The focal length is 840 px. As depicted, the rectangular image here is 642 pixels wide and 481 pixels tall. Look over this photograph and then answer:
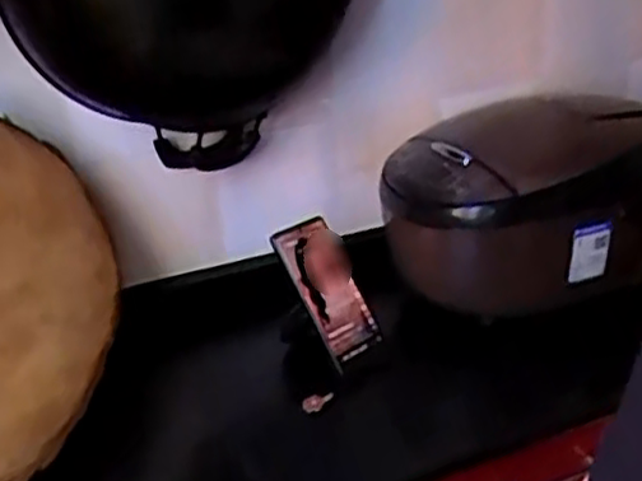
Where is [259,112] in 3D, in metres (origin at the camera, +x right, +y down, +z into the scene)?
(-0.064, -0.133, 0.865)

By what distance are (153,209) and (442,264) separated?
14.74 inches

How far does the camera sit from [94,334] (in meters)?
0.789

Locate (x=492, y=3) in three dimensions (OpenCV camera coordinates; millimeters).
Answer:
(205, -285, 1012)

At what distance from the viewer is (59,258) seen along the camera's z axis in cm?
77.1

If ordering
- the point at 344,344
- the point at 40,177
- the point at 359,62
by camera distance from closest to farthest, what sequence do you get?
the point at 40,177, the point at 344,344, the point at 359,62

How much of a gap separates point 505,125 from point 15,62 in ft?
1.782

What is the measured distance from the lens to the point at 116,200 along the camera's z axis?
1.013 metres

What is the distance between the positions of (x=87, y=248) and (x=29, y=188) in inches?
3.14

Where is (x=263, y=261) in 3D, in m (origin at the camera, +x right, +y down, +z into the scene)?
(-0.070, 0.025, 1.006)

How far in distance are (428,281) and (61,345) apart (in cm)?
38.2

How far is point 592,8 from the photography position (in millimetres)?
1067

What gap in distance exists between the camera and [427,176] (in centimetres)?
89.3

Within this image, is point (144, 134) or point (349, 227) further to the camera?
point (349, 227)

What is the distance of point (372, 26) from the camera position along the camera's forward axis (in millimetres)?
929

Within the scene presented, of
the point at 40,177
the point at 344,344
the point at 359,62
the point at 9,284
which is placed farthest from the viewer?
the point at 359,62

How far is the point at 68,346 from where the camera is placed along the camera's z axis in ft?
2.458

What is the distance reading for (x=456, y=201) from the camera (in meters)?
0.876

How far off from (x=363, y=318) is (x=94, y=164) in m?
0.346

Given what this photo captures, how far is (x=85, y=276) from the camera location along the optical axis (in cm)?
79.7

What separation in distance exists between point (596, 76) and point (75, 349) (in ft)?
2.473

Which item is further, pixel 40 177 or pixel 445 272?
pixel 445 272

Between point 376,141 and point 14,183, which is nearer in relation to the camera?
point 14,183
